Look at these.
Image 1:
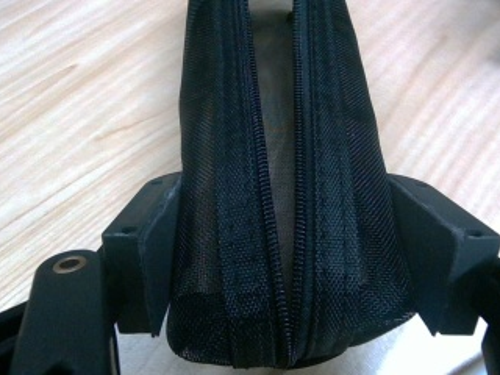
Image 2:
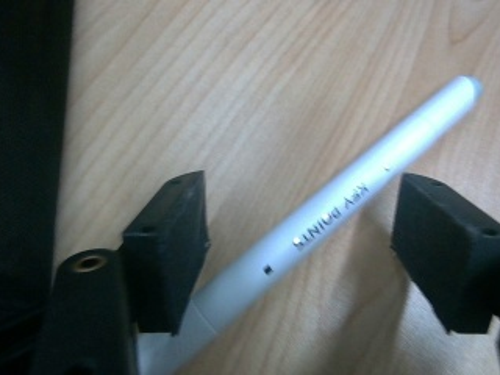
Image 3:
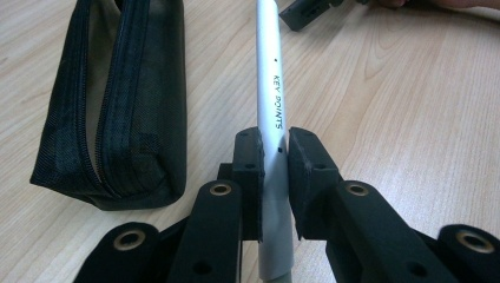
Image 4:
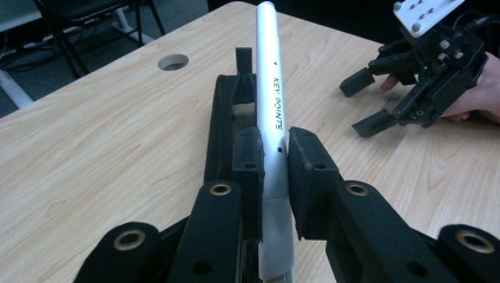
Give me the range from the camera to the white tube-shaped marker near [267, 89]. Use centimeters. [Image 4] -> 11.9 centimetres
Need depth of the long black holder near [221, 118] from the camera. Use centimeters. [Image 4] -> 23.6 centimetres
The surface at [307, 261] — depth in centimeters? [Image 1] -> 6.7 centimetres
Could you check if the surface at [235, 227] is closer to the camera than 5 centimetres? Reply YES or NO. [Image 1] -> NO
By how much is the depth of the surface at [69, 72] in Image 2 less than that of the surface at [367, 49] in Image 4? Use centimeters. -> 28.2 centimetres
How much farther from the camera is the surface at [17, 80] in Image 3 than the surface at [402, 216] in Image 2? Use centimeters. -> 12.8 centimetres
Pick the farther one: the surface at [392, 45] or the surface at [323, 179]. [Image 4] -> the surface at [392, 45]
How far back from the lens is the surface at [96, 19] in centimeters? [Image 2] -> 15.1 centimetres
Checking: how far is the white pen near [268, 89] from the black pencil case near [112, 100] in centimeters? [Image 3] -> 7.2 centimetres
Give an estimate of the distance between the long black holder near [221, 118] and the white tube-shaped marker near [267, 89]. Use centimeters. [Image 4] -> 12.2 centimetres
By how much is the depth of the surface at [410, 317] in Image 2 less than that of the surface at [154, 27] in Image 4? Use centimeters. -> 165.1 centimetres
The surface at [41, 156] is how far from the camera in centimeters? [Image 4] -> 29.7 centimetres
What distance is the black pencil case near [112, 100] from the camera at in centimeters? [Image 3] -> 11.8 centimetres
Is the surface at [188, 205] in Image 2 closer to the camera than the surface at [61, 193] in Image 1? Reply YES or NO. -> YES
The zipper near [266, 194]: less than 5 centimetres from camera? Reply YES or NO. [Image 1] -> NO
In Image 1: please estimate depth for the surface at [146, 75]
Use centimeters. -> 19.7 centimetres
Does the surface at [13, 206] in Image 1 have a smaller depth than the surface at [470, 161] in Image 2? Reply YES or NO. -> NO
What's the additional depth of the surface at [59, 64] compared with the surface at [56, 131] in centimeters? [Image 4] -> 130.7 centimetres
